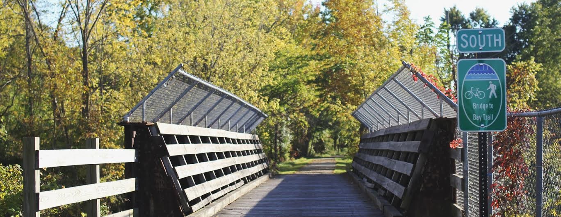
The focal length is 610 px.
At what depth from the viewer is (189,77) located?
8828mm

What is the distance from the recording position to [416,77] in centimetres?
829

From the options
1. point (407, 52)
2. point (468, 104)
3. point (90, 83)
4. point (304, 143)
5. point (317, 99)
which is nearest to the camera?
point (468, 104)

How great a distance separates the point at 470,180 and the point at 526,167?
1580mm

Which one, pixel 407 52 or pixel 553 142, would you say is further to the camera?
pixel 407 52

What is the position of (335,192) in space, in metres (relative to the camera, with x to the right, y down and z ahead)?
(1.22, 1.87, 13.55)

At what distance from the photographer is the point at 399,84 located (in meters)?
9.40

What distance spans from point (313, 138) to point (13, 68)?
34.1 meters

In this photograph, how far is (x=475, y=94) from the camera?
177 inches

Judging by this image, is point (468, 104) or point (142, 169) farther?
point (142, 169)

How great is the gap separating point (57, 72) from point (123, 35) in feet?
9.63

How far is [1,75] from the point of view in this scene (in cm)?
2439

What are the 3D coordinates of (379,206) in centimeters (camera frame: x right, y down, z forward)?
(156, 155, 959)

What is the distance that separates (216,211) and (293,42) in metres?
22.0

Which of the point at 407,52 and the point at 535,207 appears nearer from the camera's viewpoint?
the point at 535,207

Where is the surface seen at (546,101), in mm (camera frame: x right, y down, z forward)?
(18007, -457, 41281)

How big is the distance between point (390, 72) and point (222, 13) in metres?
6.44

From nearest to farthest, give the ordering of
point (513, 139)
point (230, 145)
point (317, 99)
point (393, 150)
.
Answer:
point (513, 139), point (393, 150), point (230, 145), point (317, 99)

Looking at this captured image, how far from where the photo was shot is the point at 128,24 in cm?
1833

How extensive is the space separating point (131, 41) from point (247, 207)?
11.6 metres

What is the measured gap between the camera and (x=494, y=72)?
4496mm

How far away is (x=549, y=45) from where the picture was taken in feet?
148

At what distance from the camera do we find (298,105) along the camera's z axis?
3020cm
